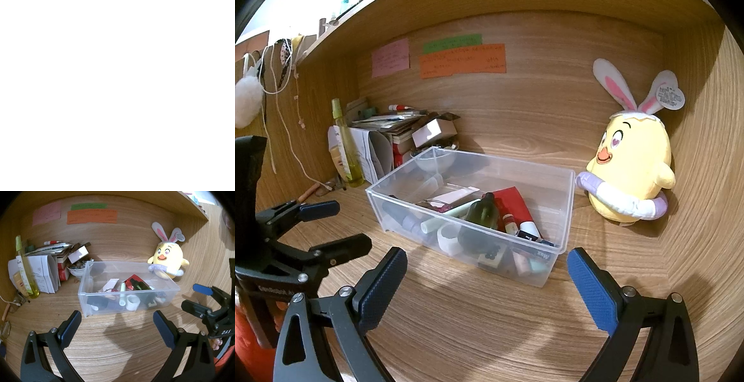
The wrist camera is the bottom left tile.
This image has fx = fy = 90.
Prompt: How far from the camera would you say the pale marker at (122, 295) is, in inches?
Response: 7.1 in

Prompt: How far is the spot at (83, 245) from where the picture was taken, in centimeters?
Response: 28.8 cm

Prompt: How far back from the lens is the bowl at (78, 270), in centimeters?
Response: 28.5 cm

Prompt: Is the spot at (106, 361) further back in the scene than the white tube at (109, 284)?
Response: nope

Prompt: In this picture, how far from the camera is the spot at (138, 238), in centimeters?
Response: 37.3 cm

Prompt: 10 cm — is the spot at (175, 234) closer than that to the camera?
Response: nope

